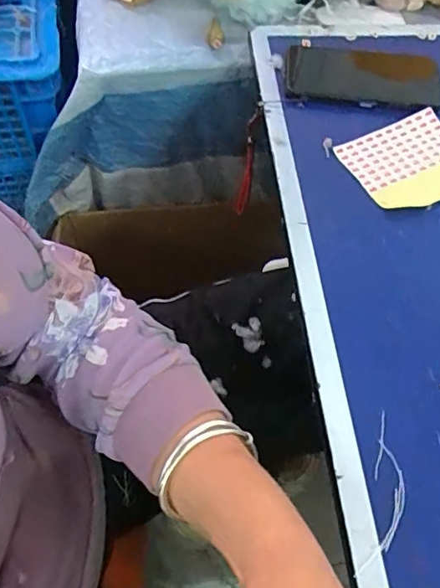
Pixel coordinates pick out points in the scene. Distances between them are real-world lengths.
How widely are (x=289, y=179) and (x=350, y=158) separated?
72mm

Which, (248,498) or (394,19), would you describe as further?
(394,19)

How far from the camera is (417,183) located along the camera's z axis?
0.50 metres

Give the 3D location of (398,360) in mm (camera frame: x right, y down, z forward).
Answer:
(136, 51, 409)

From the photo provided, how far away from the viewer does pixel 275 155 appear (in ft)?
1.66

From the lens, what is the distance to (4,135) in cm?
66.0

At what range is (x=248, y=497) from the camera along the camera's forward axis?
0.944 feet

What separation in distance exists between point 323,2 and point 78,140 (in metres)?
0.35

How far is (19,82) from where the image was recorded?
59.6 centimetres

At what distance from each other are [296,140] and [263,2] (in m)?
0.21

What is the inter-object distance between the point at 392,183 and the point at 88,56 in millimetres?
364

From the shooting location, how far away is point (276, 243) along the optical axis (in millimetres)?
774

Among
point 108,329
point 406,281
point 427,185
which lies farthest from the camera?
point 427,185

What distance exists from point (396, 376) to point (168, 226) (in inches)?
18.68

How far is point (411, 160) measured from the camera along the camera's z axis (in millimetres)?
517

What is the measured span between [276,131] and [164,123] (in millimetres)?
188

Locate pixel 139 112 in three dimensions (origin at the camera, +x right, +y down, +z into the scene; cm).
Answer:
(-9.7, -21.8, 63.8)

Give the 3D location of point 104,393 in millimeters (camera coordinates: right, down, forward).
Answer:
(-76, 66, 357)

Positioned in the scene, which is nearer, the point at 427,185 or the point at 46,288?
the point at 46,288

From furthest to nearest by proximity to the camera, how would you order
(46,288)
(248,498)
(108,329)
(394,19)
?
(394,19), (108,329), (46,288), (248,498)

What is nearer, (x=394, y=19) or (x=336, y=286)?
(x=336, y=286)

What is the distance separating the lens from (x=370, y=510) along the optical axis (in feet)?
1.15

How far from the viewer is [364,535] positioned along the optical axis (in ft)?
1.14
